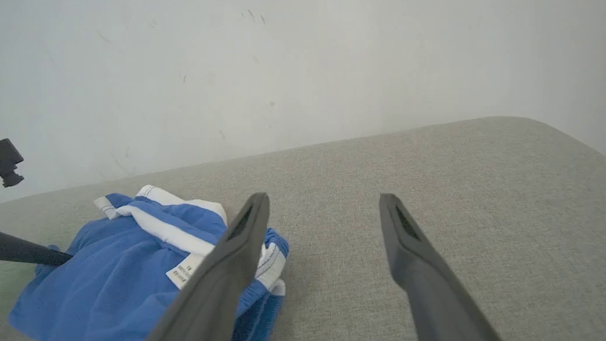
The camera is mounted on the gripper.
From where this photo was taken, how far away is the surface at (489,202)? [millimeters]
263 mm

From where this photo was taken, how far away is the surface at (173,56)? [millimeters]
550 mm

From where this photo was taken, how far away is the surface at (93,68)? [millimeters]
573 mm

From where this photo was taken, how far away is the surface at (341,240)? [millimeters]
258 mm

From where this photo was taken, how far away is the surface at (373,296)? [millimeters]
207 mm

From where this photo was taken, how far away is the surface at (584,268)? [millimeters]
188 mm

